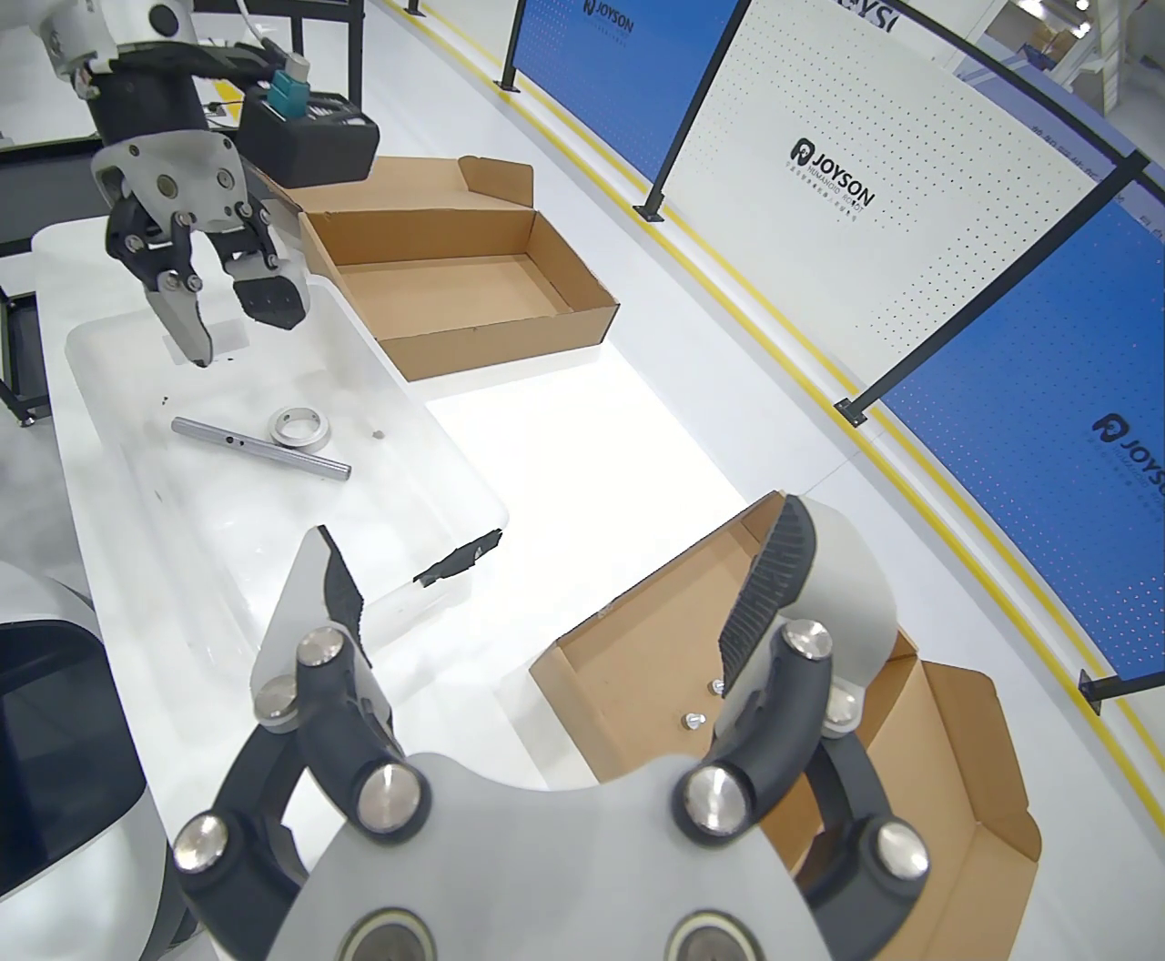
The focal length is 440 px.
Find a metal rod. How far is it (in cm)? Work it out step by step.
Pixel: (248, 445)
Opposite edges: (172, 422), (350, 475)
Apparent size = √((350 − 172)² + (475 − 422)²) = 186 px
Real size ≈ 14.9 cm
Depth = focal length × real size ÷ apparent size = 440 × 14.9 ÷ 186 = 35.2 cm
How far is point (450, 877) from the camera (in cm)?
4.9
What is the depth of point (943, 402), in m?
1.58
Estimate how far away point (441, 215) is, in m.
0.57
